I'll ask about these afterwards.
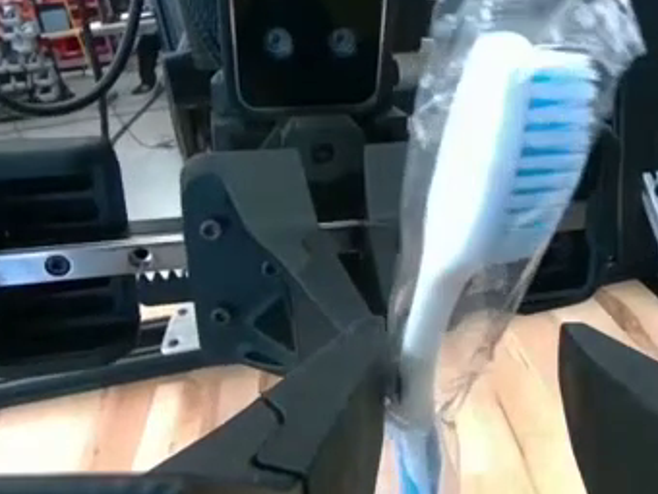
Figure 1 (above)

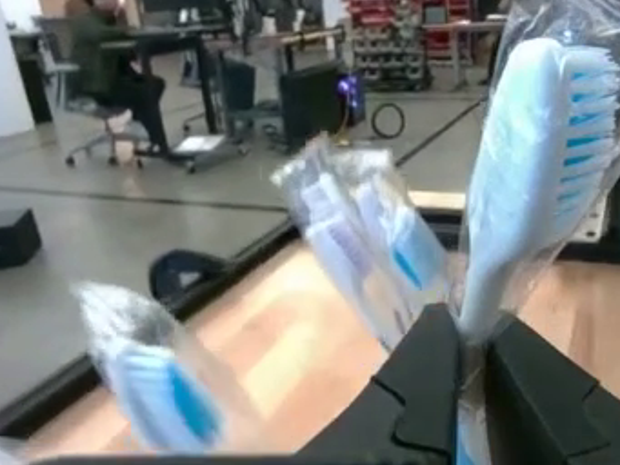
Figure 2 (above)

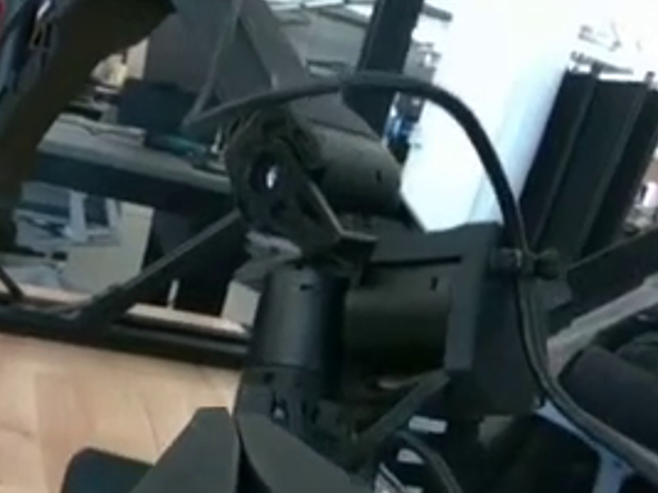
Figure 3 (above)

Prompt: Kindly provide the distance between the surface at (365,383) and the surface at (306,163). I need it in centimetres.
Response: 11.2

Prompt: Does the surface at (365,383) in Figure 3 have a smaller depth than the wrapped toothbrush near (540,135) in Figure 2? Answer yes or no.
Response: No.

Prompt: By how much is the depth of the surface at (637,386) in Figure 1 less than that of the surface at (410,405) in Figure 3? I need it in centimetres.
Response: 27.1

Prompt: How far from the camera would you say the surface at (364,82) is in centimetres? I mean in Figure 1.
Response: 18.6

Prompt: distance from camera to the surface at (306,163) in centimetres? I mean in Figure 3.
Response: 40.7

